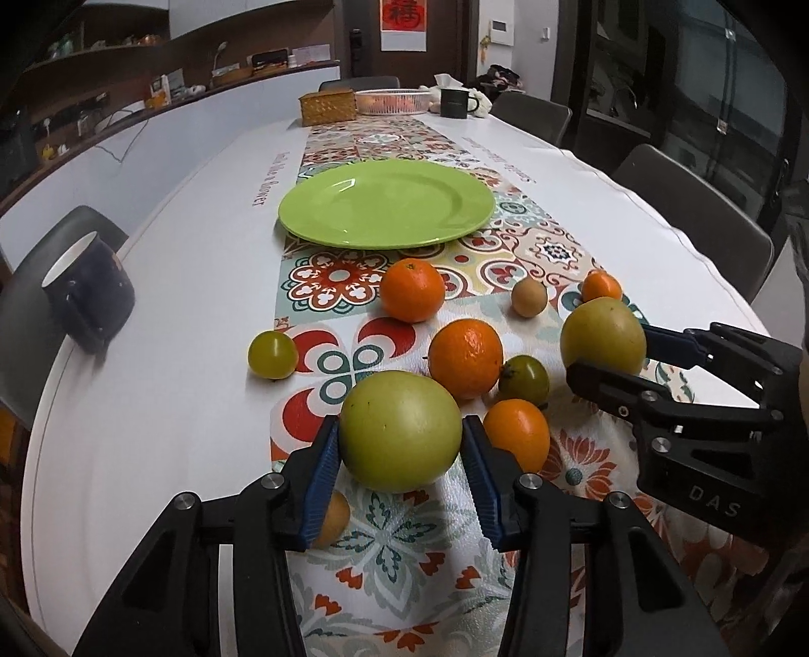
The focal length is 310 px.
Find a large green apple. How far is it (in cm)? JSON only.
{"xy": [400, 430], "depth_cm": 9.9}
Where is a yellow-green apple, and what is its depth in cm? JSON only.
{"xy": [602, 336], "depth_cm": 12.4}
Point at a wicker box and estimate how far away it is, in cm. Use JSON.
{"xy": [329, 107], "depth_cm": 66.3}
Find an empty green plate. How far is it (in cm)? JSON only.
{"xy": [387, 205], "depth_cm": 29.7}
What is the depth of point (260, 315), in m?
0.204
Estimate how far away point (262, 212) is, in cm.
31.5
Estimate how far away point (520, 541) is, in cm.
6.0
